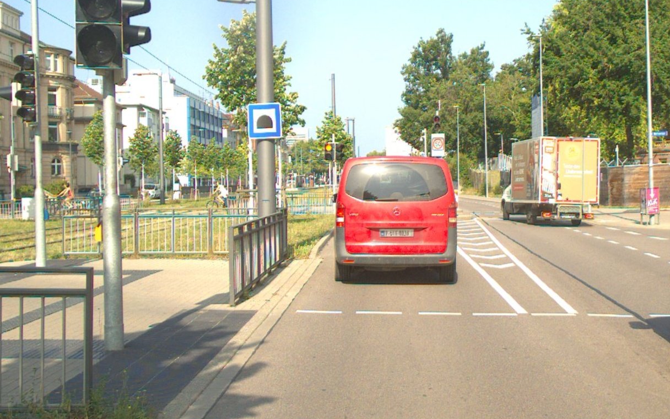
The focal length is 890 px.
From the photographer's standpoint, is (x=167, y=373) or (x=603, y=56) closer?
(x=167, y=373)

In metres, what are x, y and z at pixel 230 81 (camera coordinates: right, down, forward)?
(-3.02, -3.55, 26.02)

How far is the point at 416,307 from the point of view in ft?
35.7

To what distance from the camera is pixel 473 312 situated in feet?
34.1

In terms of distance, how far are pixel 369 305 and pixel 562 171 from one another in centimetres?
2104

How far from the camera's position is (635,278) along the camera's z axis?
14.0 metres

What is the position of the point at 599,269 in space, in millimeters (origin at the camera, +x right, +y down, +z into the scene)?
(4571, 1002, 15114)

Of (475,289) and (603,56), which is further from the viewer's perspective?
(603,56)

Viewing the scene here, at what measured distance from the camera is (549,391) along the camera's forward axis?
21.6 feet

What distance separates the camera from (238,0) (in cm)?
1643

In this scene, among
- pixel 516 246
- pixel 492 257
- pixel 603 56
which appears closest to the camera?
pixel 492 257

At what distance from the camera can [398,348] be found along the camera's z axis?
840 centimetres

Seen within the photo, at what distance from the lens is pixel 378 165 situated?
12.8 metres

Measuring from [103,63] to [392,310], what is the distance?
4.63 meters

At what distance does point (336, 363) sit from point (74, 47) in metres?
3.38

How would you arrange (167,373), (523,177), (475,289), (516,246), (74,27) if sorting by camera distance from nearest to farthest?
(167,373)
(74,27)
(475,289)
(516,246)
(523,177)

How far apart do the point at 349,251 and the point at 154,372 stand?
581cm

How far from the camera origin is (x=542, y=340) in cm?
866

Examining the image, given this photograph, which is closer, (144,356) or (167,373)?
(167,373)

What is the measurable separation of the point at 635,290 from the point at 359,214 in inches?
161

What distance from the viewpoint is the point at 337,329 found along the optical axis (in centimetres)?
928

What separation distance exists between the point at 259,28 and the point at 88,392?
70.2ft

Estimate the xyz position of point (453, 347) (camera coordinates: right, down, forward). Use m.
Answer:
(1.10, 1.23, 8.31)
